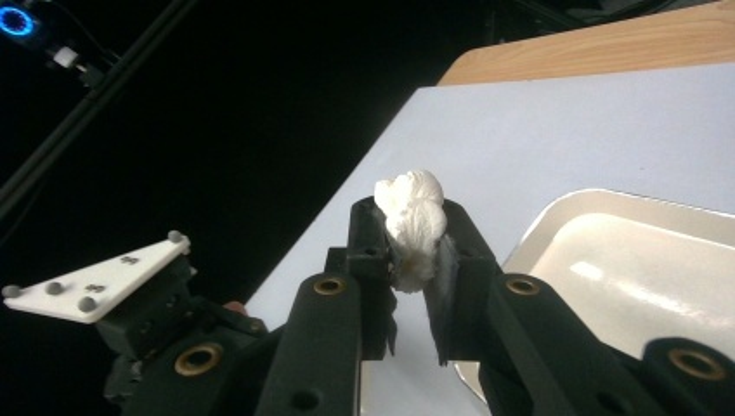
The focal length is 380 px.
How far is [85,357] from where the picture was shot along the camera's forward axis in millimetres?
924

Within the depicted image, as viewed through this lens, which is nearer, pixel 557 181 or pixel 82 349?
pixel 557 181

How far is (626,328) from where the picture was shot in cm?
20.0

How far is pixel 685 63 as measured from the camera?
0.986ft

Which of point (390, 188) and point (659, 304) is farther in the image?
point (659, 304)

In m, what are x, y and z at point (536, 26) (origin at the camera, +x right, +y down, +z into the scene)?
(0.611, -0.652, 1.348)

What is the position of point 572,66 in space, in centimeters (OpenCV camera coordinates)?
(21.4, -14.7, 38.9)

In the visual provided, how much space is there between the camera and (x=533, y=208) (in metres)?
0.291

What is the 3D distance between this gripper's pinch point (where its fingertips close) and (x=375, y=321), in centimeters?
3.6

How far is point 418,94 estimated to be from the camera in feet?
1.808

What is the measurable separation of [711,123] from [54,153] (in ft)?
3.605

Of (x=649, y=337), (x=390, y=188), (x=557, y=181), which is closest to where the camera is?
(x=390, y=188)

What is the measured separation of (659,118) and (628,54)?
0.123 m

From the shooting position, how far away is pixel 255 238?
41.59 inches

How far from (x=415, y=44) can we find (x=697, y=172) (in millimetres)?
1023

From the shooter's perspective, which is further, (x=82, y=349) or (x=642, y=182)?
(x=82, y=349)

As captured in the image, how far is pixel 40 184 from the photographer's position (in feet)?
2.741

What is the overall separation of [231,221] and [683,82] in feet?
3.167

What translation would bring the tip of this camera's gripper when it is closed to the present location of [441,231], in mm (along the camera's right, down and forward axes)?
(9, -1, -22)

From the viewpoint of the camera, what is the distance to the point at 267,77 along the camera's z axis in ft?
3.197

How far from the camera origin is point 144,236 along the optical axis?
3.099ft

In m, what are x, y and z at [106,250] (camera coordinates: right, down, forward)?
(-0.639, 0.105, 0.919)

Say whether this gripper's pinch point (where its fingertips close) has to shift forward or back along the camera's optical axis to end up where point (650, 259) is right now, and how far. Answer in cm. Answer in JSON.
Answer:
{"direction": "forward", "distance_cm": 10.0}

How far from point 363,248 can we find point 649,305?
197 millimetres

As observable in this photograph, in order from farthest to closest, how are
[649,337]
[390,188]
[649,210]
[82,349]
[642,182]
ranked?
[82,349], [642,182], [649,210], [649,337], [390,188]

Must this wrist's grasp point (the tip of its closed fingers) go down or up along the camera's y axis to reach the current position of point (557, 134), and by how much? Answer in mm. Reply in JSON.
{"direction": "up", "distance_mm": 69}

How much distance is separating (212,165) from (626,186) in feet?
3.021
